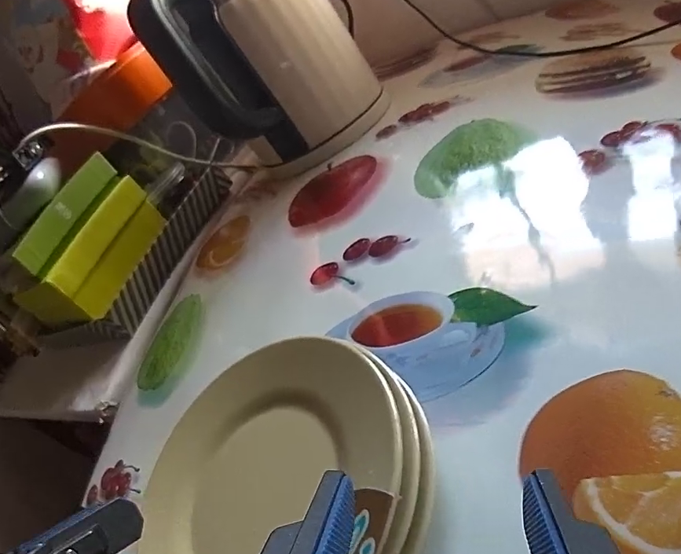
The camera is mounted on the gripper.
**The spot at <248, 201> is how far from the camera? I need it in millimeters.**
475

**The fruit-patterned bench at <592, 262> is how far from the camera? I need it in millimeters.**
192

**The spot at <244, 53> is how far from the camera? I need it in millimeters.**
377

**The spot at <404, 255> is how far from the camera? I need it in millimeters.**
271

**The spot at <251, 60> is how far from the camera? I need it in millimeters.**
380

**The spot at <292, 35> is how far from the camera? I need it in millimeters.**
375

